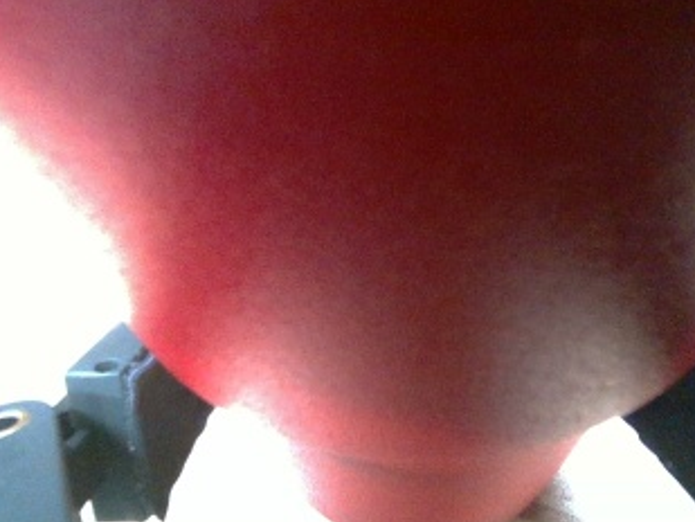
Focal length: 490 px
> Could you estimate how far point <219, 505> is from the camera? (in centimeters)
Depth: 11.3 centimeters.
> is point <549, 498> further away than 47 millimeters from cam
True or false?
true
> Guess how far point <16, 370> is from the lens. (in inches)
Estimated at 6.1 inches.
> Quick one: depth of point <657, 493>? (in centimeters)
The depth is 11.0 centimeters.
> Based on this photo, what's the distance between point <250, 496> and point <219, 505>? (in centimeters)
Around 0.7 centimeters, point to point.
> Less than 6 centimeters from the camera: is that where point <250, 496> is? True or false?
false
